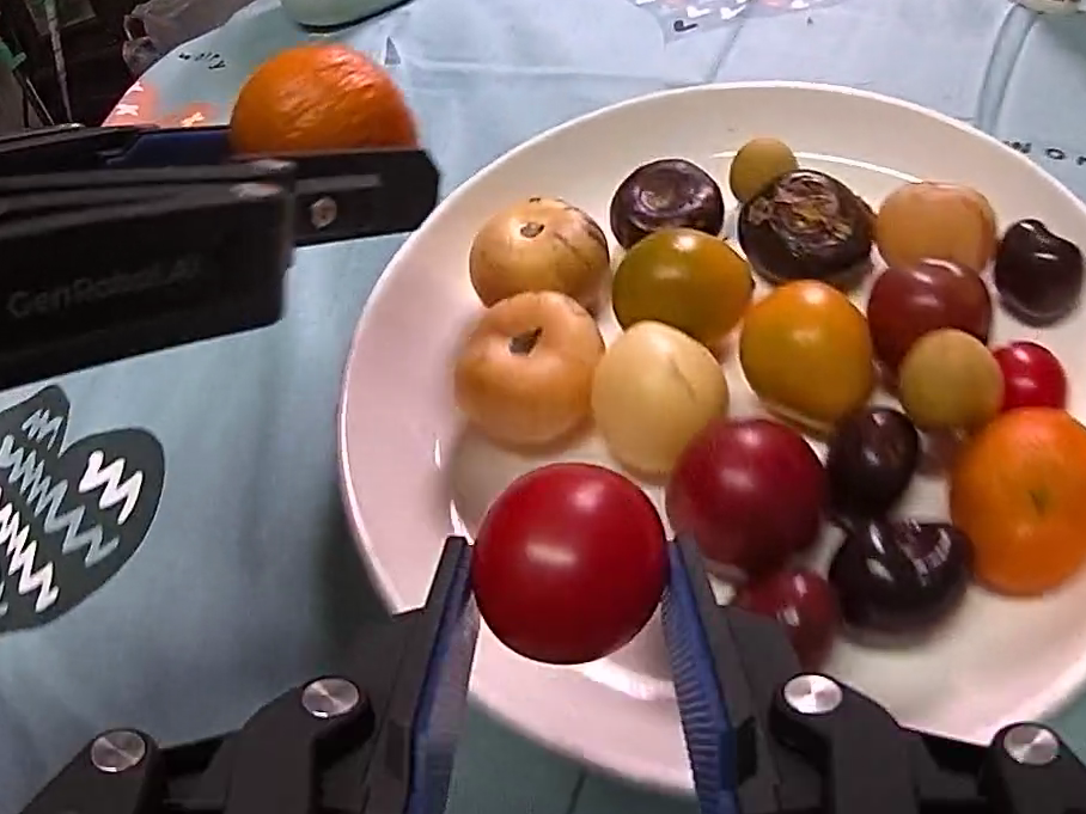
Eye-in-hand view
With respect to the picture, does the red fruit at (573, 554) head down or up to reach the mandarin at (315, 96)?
up
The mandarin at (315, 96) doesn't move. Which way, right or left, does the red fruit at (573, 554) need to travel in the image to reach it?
left
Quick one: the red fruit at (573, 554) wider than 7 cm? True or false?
false
